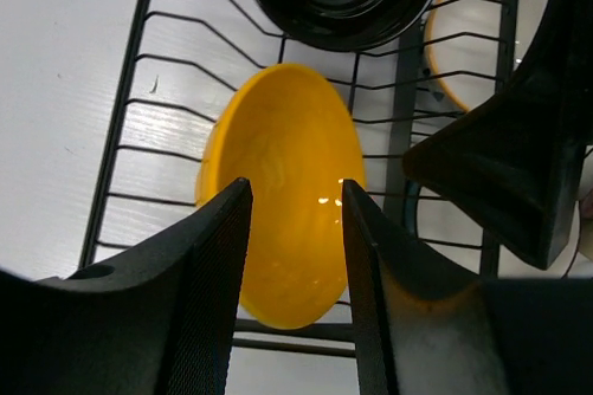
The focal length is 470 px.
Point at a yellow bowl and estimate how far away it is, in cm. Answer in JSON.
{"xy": [284, 135], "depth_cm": 25.7}
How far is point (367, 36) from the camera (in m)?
0.26
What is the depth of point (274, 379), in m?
0.34
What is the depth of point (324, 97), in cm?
25.7
